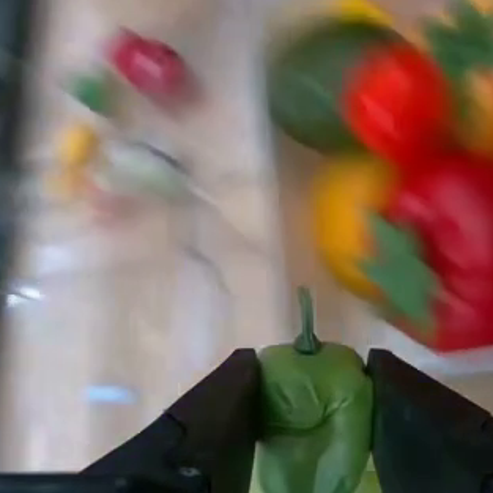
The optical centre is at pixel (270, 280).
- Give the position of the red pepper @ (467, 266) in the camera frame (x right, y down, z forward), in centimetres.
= (5.7, -0.4, 14.7)
